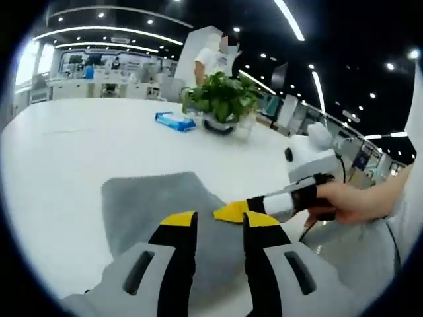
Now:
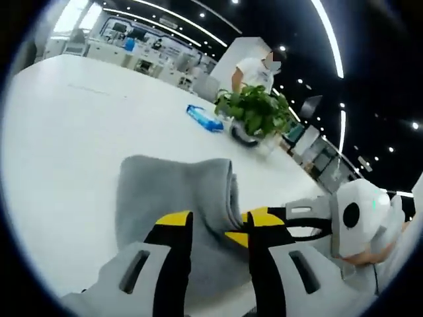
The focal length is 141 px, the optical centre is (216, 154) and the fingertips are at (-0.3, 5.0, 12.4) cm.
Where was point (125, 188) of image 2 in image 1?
[108, 210]
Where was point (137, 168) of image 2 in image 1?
[115, 190]
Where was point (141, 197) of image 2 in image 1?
[124, 215]
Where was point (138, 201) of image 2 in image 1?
[122, 219]
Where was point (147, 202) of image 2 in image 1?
[130, 218]
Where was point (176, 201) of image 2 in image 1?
[158, 210]
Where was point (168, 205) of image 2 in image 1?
[150, 216]
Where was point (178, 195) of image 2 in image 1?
[158, 205]
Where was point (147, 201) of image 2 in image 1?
[130, 217]
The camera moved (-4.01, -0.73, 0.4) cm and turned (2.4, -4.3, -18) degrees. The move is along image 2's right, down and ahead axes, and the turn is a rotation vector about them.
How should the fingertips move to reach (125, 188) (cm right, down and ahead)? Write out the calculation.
In image 1: (108, 210)
Lens distortion: too large to triangulate
Depth by eye ≈ 14.0 cm
Right of the camera ≈ -11.1 cm
Down from the camera ≈ 4.2 cm
Offset = (right, down, depth) - fingertips = (-11.1, 4.2, 14.0) - (-0.3, 5.0, 12.4) = (-10.8, -0.8, 1.6) cm
If I closed now, would that point be between the fingertips? no
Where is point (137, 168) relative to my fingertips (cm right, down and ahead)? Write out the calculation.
In image 1: (115, 190)
Lens distortion: too large to triangulate
Depth by eye ≈ 16.7 cm
Right of the camera ≈ -10.6 cm
Down from the camera ≈ 1.9 cm
Offset = (right, down, depth) - fingertips = (-10.6, 1.9, 16.7) - (-0.3, 5.0, 12.4) = (-10.3, -3.1, 4.3) cm
If I closed now, would that point be between the fingertips? no
